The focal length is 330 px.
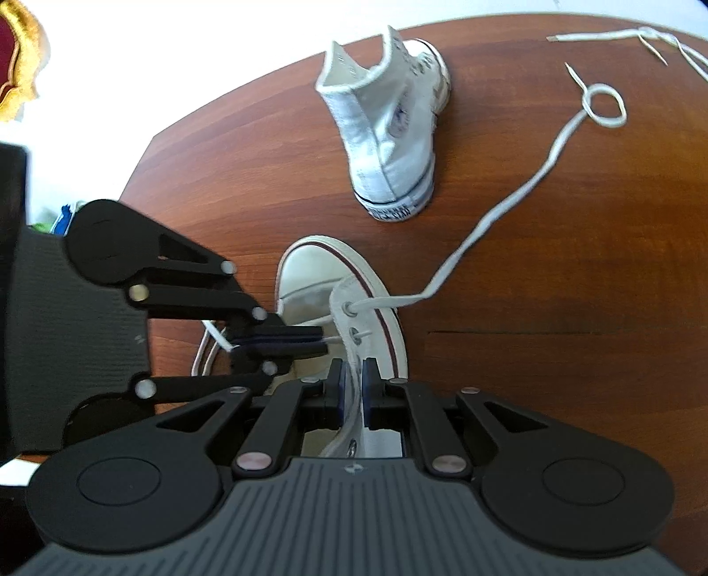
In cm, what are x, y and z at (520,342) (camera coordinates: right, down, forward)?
(10.9, 3.4, 19.0)

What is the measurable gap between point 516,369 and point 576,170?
0.165 meters

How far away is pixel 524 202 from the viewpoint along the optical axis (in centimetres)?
22.2

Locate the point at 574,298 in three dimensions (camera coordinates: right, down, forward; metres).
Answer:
(0.147, 0.007, 0.183)

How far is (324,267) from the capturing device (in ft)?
0.706

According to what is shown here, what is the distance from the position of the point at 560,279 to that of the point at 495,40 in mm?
329

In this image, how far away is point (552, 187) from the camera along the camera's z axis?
0.704 ft

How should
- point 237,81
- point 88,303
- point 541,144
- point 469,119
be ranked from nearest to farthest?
point 88,303, point 541,144, point 469,119, point 237,81

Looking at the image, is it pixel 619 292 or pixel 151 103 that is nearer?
pixel 619 292

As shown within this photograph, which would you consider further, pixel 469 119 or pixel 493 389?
pixel 469 119

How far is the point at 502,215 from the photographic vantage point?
0.743ft

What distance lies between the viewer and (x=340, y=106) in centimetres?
17.5

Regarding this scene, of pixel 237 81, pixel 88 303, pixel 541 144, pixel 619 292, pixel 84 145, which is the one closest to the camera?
pixel 88 303

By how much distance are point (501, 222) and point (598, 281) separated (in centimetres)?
8.4

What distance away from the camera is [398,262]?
0.250 meters

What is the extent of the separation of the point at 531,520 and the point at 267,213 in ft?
1.128

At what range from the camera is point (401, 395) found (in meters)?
0.101

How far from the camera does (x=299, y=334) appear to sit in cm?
17.2

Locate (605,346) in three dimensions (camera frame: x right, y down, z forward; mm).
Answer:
(161, 37, 162)

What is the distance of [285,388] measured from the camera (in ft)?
0.317

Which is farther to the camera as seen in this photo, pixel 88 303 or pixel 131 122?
pixel 131 122

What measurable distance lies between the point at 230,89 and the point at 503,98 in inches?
21.11

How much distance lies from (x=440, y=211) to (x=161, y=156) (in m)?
0.610
